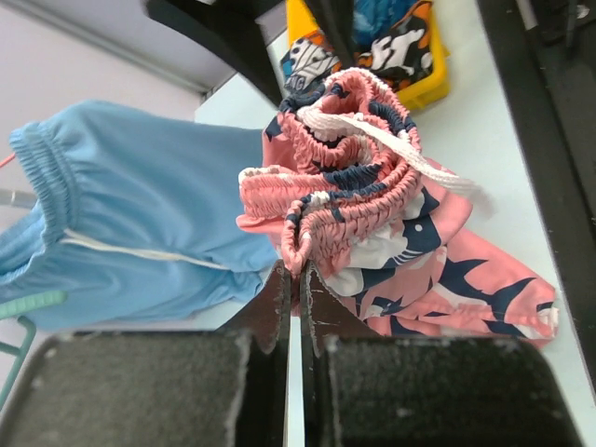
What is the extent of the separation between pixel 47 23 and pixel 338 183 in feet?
2.999

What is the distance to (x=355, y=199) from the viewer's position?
0.153 m

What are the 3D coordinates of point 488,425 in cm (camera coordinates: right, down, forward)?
(1.6, 1.7, 3.0)

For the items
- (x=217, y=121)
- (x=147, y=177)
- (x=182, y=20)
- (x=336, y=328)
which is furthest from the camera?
(x=217, y=121)

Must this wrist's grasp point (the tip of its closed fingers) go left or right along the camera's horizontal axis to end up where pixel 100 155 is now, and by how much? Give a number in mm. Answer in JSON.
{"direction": "left", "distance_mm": 226}

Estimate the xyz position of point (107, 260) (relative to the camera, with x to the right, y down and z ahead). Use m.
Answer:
(-0.294, 0.052, 0.548)

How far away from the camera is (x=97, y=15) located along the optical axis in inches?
30.23

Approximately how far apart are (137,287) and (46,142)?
0.303 meters

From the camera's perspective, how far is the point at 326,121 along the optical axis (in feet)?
0.532

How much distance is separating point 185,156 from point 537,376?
1.594 feet

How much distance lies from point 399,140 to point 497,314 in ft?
0.905

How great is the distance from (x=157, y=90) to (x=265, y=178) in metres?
0.900

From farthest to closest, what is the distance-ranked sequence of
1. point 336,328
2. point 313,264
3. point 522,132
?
point 522,132, point 313,264, point 336,328

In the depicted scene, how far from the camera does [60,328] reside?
59.1 cm

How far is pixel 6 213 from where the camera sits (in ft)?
2.050

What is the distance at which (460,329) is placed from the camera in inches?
14.49

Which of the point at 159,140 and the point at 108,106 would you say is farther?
the point at 159,140

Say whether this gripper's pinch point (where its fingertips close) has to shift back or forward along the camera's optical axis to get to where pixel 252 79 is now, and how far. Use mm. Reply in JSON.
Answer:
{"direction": "forward", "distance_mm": 137}

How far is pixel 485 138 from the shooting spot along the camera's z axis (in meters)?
0.436

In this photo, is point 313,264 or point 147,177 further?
point 147,177

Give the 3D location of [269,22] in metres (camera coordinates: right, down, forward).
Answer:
(-0.070, -0.450, 0.799)

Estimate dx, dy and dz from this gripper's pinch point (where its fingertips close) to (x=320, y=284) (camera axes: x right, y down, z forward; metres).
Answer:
(0.008, 0.001, -0.033)

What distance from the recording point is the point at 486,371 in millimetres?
33

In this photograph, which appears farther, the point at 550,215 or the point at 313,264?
the point at 550,215

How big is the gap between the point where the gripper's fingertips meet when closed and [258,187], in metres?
0.044

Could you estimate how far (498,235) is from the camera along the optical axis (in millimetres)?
409

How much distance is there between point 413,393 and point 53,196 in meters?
0.496
